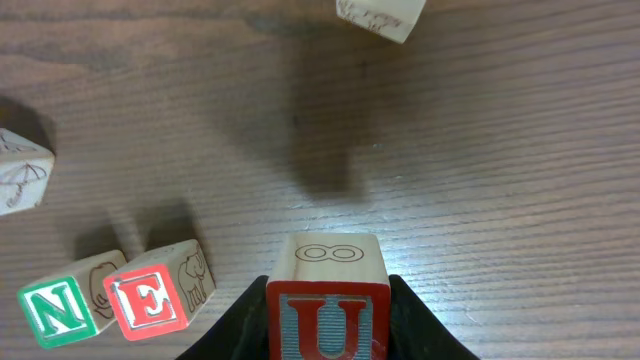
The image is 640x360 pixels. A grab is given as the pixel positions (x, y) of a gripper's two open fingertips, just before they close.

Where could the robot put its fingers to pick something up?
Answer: [[150, 233], [196, 319]]

